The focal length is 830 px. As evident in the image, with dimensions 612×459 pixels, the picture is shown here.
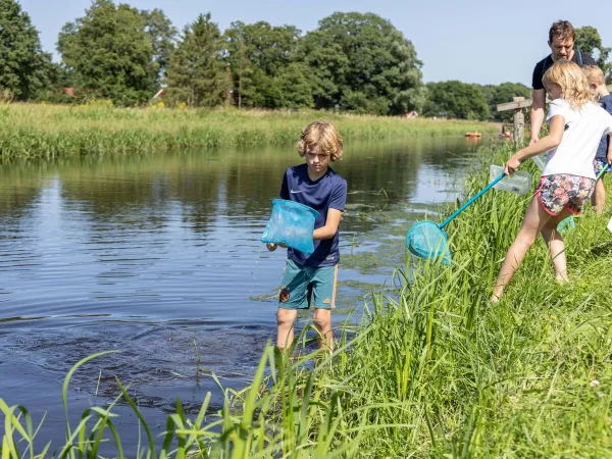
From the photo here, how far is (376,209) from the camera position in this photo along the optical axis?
12.9 m

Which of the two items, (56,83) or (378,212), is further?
(56,83)

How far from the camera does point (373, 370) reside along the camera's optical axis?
12.3 ft

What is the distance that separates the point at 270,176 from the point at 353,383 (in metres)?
14.5

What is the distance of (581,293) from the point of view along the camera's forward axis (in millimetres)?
4574

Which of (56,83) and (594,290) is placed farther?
(56,83)

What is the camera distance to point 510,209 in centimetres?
600

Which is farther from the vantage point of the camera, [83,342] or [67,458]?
[83,342]

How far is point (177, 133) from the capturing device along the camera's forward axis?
91.6 feet

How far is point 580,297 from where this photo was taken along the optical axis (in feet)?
14.8

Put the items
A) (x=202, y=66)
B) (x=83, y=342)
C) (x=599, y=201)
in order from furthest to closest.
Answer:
(x=202, y=66) > (x=599, y=201) > (x=83, y=342)

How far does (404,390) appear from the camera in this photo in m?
3.53

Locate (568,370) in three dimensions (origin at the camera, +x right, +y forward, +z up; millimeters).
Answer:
(1083, 3422, -583)

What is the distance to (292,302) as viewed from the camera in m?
4.68

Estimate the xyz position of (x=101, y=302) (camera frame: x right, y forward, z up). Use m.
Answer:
(-1.63, 6.59, -0.58)

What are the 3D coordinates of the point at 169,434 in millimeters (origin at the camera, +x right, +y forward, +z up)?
(-405, 2465, -608)

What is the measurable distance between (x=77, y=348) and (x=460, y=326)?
2.69 metres

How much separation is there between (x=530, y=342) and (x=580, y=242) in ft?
8.26

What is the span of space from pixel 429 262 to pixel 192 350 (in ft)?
5.84

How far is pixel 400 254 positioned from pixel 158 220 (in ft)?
12.6

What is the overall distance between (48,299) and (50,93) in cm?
5342

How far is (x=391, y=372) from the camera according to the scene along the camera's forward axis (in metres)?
3.61

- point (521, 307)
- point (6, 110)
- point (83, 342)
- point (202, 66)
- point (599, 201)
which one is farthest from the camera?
point (202, 66)
